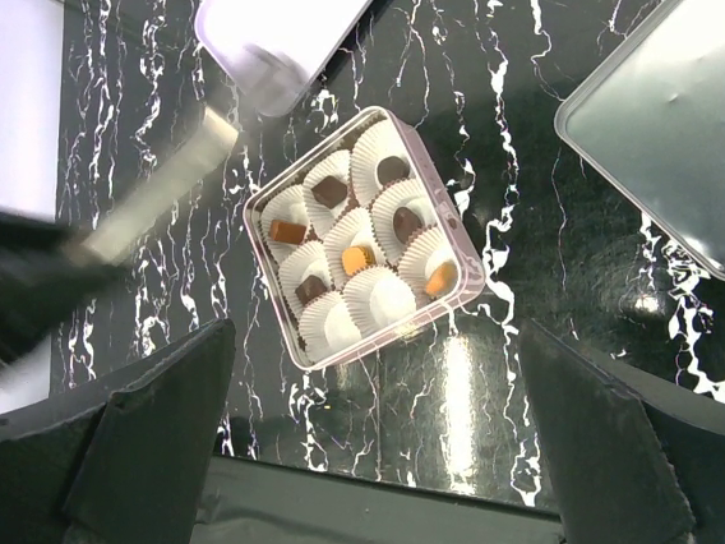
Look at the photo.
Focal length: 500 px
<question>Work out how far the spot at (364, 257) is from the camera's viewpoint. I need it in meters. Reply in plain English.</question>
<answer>The spot at (364, 257) appears at a camera distance of 0.459 m.</answer>
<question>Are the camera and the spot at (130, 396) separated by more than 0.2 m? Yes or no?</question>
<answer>no</answer>
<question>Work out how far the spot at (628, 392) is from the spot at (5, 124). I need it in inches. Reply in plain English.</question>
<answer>The segment joining the spot at (628, 392) and the spot at (5, 124) has a length of 38.2 in.</answer>
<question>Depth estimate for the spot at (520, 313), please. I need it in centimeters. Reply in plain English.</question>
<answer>From the viewpoint of this photo, the spot at (520, 313) is 40.6 cm away.</answer>
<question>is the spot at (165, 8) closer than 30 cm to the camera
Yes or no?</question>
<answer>no</answer>
